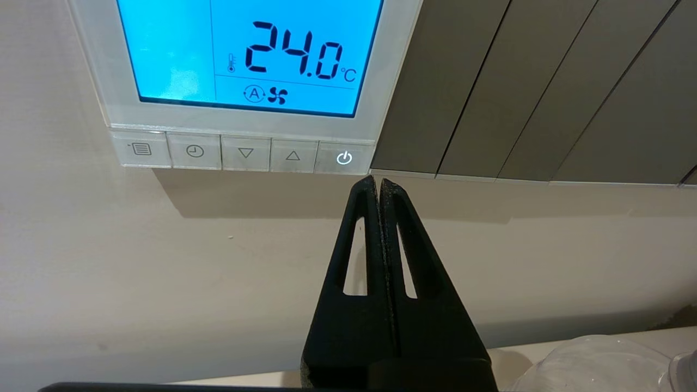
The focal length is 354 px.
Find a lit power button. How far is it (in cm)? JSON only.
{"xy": [344, 159], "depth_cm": 13.2}
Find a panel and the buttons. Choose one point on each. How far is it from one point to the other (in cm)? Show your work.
Panel: pixel (108, 82), depth ≈ 9.9 cm
Buttons: pixel (245, 153), depth ≈ 12.3 cm
Difference across the image ≈ 3.6 cm
Depth difference = 12.3 - 9.9 = 2.4 cm
Total distance = √(difference across the image² + depth difference²) = √(3.6² + 2.4²) = 4.3 cm
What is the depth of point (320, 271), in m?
0.21
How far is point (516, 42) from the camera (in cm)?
11.5
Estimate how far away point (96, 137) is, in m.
0.13
